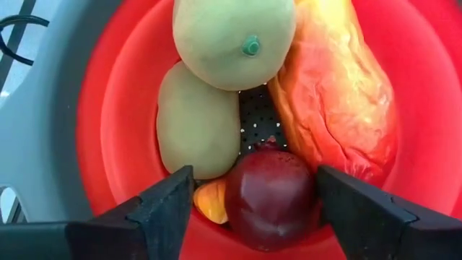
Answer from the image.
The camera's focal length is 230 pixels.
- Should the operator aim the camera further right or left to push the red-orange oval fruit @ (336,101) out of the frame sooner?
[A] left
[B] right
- A
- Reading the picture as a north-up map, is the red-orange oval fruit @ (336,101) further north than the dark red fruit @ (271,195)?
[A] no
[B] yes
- B
